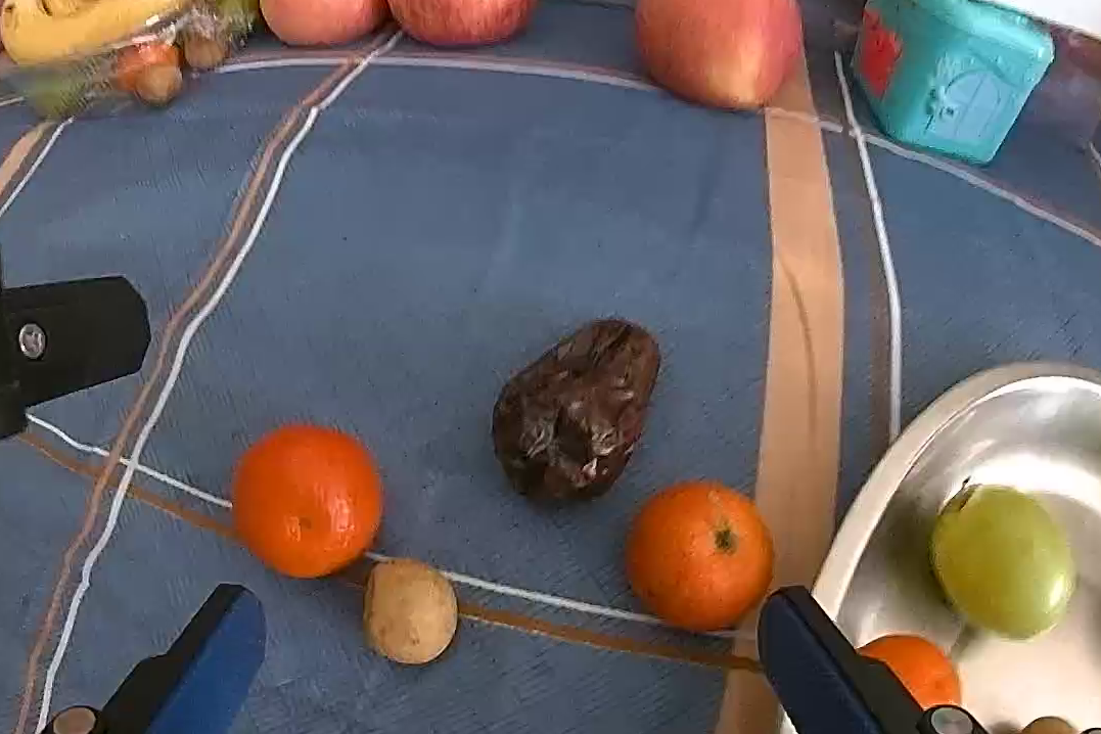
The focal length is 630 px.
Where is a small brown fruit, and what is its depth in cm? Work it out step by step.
Position in the image: (410, 611)
Opposite edges: (363, 612), (459, 612)
Apparent span = 459 − 363 = 96 px
Physical span ≈ 2.3 cm
Depth = focal length × physical span ÷ apparent span = 630 × 2.3 ÷ 96 = 15.1 cm
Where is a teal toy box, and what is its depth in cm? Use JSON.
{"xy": [955, 66], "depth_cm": 18.4}
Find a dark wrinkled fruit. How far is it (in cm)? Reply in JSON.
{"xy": [576, 407], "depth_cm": 14.9}
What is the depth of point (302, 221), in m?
0.22
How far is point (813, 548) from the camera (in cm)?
15.5
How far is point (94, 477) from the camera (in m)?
0.18
